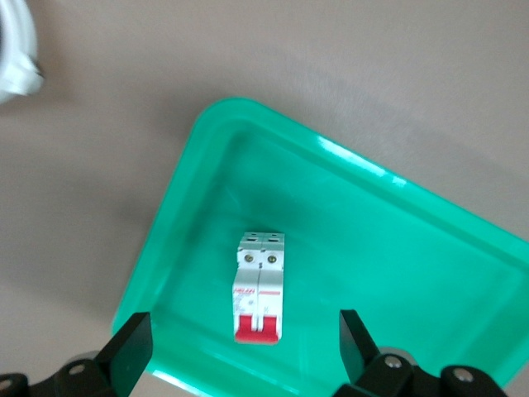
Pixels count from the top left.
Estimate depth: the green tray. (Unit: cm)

Approx. 28.5 centimeters

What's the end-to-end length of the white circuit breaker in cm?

Approx. 8.8 centimeters

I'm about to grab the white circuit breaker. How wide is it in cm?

Approx. 3.5 centimeters

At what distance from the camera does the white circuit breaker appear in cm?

Approx. 22.7 centimeters

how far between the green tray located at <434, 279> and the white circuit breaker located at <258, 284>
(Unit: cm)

Approx. 16.7 centimeters

